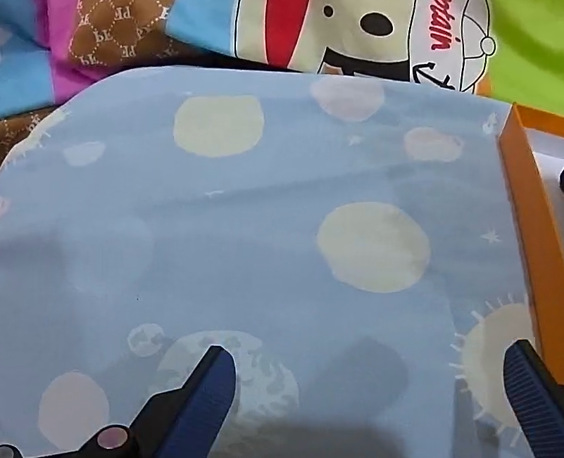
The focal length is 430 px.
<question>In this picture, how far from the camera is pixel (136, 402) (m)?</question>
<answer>roughly 0.137 m</answer>
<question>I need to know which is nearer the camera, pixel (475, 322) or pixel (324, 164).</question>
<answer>pixel (475, 322)</answer>
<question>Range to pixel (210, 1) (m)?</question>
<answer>roughly 0.310 m</answer>
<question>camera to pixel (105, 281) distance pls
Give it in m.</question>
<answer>roughly 0.169 m</answer>
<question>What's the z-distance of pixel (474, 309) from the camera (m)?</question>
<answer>roughly 0.163 m</answer>
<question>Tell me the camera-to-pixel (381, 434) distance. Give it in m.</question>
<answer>roughly 0.130 m</answer>
